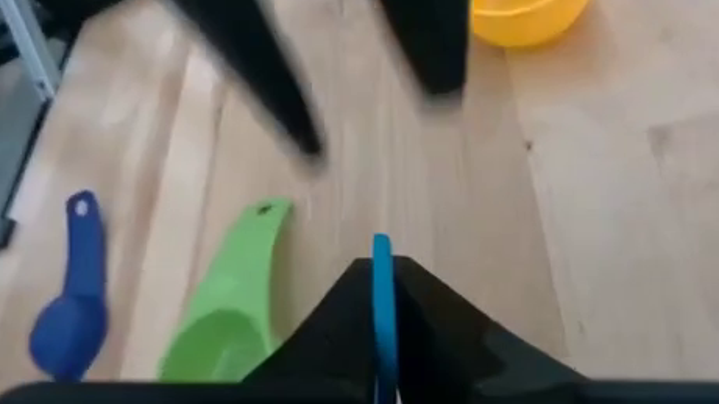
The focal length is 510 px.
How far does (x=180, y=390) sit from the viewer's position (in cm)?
3.5

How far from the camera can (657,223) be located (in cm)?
19.9

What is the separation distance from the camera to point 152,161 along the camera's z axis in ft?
1.18

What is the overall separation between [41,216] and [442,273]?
13.41 inches

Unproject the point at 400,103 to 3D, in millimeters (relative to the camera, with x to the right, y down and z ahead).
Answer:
(22, -54, 281)

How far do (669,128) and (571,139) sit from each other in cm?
3.7

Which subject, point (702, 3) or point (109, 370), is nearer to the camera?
point (702, 3)

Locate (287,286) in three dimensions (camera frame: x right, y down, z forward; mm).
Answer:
(-37, 43, 258)

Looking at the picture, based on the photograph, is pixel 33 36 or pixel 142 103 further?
pixel 33 36

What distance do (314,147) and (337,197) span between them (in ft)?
0.58

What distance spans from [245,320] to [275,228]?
2.13 inches

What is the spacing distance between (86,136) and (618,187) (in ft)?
1.31

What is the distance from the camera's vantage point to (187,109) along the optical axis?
368 millimetres

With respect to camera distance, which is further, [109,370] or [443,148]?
[109,370]

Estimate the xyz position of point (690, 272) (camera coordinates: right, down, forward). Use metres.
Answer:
(0.117, 0.025, 0.187)

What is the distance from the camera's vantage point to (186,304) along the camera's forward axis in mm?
282

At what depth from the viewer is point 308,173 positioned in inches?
11.30

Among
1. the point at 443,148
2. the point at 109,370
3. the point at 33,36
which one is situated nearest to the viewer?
the point at 443,148

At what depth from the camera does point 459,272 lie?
0.22m

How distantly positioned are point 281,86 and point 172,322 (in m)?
0.23

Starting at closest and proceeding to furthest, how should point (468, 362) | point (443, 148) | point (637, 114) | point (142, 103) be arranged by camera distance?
point (468, 362)
point (637, 114)
point (443, 148)
point (142, 103)

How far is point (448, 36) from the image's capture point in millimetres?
91

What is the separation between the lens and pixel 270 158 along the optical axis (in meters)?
0.31
